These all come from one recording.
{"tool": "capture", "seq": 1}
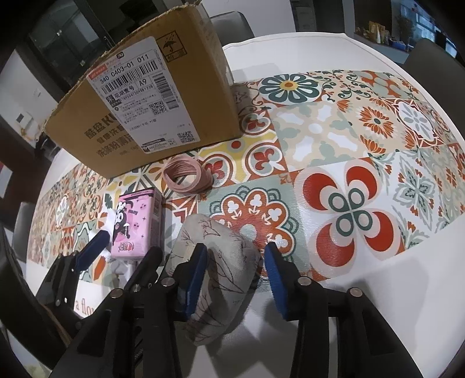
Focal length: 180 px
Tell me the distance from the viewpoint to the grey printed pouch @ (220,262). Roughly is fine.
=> around 11 cm
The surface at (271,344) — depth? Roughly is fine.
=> around 10 cm
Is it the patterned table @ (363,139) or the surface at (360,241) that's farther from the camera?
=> the patterned table @ (363,139)
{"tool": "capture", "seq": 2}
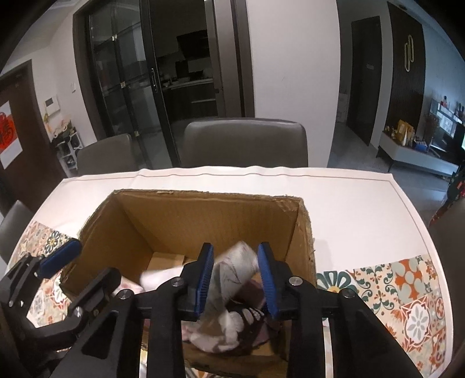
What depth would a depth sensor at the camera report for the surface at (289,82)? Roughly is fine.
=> around 92 cm
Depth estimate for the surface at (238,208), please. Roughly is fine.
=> around 17 cm
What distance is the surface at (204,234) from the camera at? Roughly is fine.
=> around 22 cm
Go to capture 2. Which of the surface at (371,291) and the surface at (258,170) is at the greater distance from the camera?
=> the surface at (258,170)
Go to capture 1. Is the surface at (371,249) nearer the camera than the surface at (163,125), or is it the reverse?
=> the surface at (371,249)
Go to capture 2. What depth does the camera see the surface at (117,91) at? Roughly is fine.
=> around 111 cm
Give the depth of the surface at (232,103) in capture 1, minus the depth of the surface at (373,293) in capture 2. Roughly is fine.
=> -3 cm
